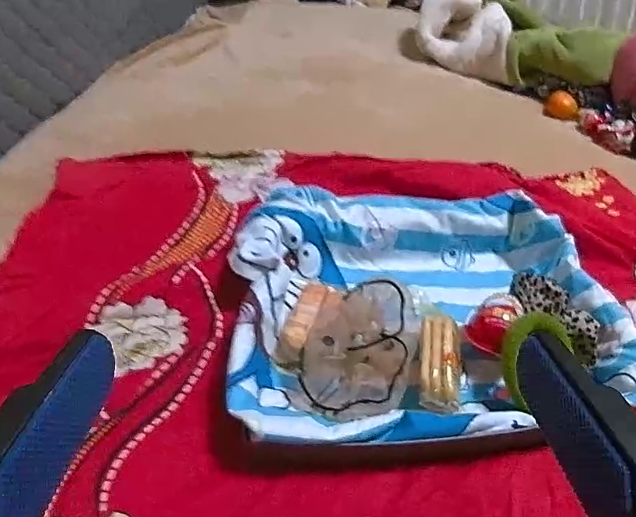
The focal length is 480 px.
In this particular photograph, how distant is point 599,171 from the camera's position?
0.619 metres

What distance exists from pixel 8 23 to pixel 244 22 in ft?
2.436

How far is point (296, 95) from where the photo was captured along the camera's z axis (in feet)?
2.701

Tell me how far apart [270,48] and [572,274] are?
88.0 cm

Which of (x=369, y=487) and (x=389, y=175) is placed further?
(x=389, y=175)

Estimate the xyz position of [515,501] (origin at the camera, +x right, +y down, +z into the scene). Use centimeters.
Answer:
(13.4, 17.3, 28.6)

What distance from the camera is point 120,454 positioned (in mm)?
298

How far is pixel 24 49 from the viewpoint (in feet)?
2.227

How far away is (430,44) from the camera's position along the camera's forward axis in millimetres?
1020

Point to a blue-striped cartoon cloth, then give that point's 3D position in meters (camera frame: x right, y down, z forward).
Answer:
(429, 241), at (0.112, -0.016, 0.478)

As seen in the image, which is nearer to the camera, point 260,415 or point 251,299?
point 260,415

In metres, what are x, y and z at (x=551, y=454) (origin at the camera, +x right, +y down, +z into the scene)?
(0.175, 0.154, 0.316)

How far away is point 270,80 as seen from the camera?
2.853 feet

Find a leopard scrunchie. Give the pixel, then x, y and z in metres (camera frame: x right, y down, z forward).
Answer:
(551, 296), at (0.195, 0.036, 0.374)

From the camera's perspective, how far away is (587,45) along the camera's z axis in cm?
79.9

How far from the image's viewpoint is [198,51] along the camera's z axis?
3.268ft

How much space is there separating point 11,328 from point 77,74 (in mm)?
696

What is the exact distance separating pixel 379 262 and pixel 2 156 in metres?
0.622

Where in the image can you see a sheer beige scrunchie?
(355, 350)

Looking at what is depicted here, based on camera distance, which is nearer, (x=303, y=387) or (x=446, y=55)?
(x=303, y=387)
